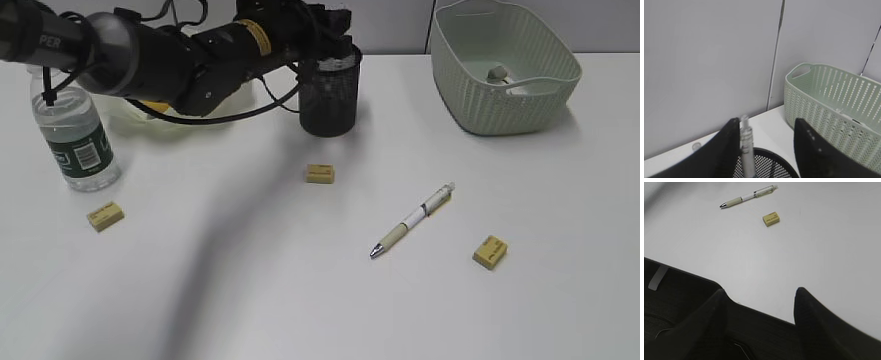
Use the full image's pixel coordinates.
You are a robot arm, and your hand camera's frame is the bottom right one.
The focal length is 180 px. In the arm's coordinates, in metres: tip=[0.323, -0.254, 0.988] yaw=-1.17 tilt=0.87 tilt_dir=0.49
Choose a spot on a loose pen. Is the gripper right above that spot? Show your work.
Loose pen: pixel (748, 196)
Where the gripper would land: (776, 343)
Offset right in the image ≈ -0.044 m
Offset up in the image ≈ 0.294 m
Image right, in the arm's axes = (cos(yaw), sin(yaw)) = (cos(-1.17), sin(-1.17)) = (0.390, -0.921)
Image up, in the arm's axes = (-sin(yaw), cos(yaw)) = (0.921, 0.390)
Move = offset right × image right + offset up × image up = -0.044 × (0.390, -0.921) + 0.294 × (0.921, 0.390) = (0.254, 0.155) m
Target = tip + move = (0.323, -0.254) + (0.254, 0.155) = (0.577, -0.099) m
Length of the move = √(0.254² + 0.155²) = 0.298 m
Lined up (within 0.02 m)? 0.298 ≥ 0.02, so no
